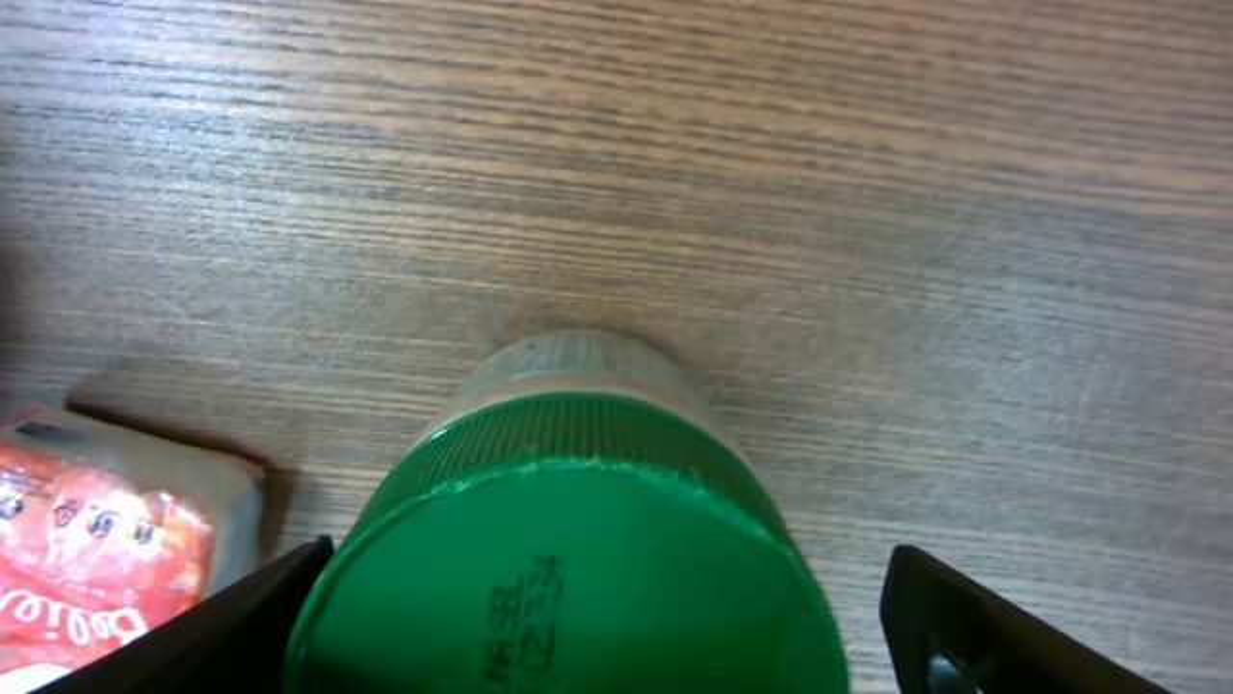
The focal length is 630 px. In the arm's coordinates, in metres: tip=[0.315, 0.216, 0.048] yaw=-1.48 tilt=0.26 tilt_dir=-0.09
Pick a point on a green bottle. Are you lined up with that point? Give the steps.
Green bottle: at (567, 560)
Where the gripper would land: (609, 575)
Error right in the image ≈ -0.006 m
Error up in the image ≈ 0.016 m
Image right, in the arm's axes = (cos(yaw), sin(yaw)) = (cos(-1.48), sin(-1.48)) = (0.091, -0.996)
Image up, in the arm's axes = (-sin(yaw), cos(yaw)) = (0.996, 0.091)
Move = error right * image right + error up * image up = -0.006 * (0.091, -0.996) + 0.016 * (0.996, 0.091) = (0.015, 0.007) m
New position = tip + move = (0.315, 0.216) + (0.015, 0.007) = (0.330, 0.223) m
Length of the move = sqrt(0.015^2 + 0.007^2) = 0.017 m
Lined up (within 0.02 m)? 0.017 < 0.02, so yes
